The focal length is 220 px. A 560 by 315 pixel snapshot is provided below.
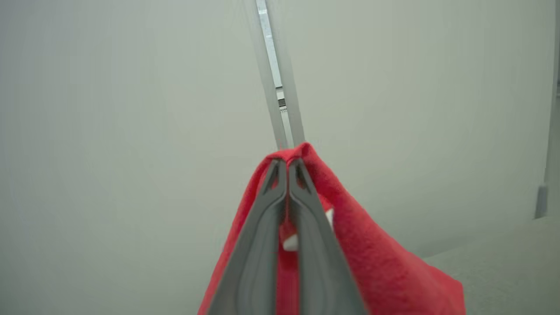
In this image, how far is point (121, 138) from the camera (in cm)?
56.0

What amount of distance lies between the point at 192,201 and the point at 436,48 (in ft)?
2.78

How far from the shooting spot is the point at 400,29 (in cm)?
59.5

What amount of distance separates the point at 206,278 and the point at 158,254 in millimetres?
167

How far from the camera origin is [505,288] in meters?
0.36

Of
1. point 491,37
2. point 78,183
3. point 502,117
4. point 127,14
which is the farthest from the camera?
point 502,117

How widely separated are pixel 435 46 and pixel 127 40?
32.86 inches

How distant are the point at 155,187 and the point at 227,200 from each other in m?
0.21

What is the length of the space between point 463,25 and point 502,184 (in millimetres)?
589

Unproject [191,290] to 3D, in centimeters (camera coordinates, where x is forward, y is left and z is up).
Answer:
(69.4, 29.4, -46.6)

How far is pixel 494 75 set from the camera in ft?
2.17

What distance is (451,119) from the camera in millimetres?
676

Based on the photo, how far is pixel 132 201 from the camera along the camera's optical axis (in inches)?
23.87

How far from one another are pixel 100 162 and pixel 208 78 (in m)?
0.38

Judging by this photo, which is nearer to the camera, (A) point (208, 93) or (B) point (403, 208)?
(A) point (208, 93)

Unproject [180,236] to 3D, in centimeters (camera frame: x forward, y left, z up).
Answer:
(64.9, 30.8, -26.6)

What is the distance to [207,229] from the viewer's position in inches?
25.75

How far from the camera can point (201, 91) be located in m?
0.56

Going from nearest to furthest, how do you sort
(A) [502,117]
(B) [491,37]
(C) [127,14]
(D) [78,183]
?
(C) [127,14] → (D) [78,183] → (B) [491,37] → (A) [502,117]

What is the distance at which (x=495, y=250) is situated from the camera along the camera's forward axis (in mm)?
462

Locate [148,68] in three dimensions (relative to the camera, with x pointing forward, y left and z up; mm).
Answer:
(529, 331, 206)

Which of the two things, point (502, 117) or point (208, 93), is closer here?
point (208, 93)
